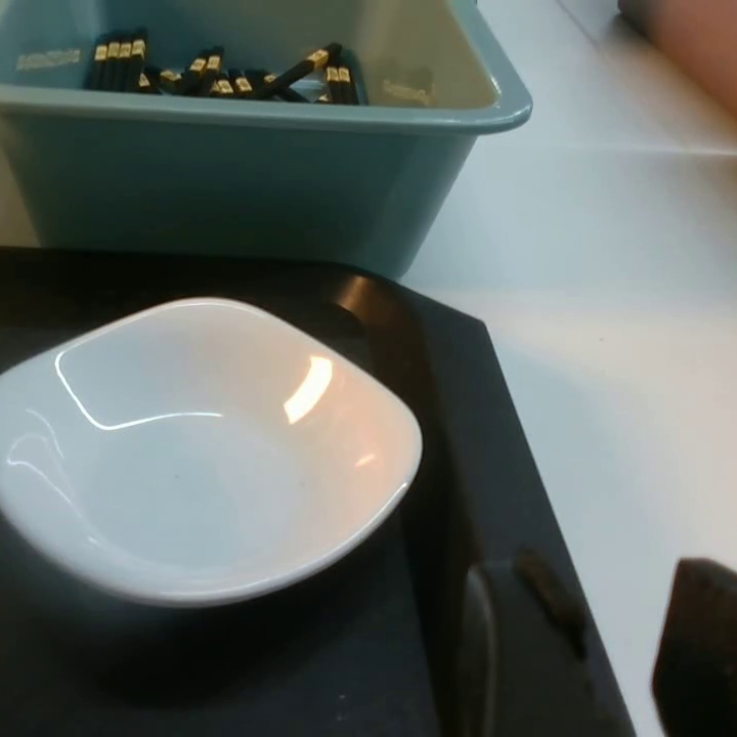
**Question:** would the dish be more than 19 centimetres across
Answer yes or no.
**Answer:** No

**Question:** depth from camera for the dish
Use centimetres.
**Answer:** 31.9 centimetres

